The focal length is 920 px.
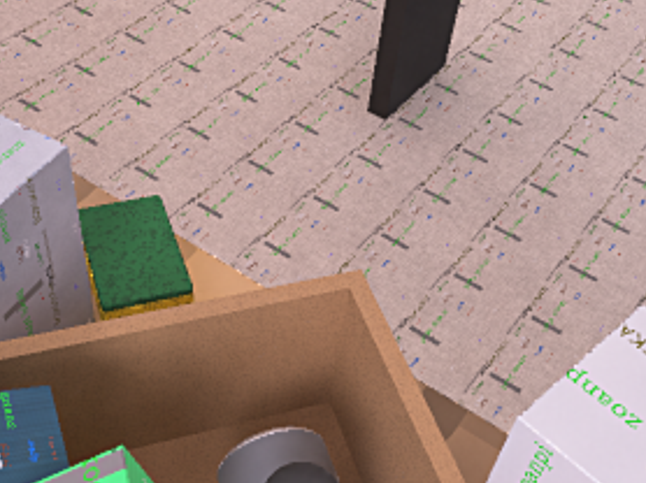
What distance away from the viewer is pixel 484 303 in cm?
169.0

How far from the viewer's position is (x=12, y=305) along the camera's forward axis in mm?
516

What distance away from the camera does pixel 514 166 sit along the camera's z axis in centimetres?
196.5

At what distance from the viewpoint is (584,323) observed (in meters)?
1.678

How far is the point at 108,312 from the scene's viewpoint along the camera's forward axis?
0.600 meters

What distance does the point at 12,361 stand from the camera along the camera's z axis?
46.8 cm

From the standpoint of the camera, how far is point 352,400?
1.819ft

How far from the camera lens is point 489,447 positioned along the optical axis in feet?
1.952
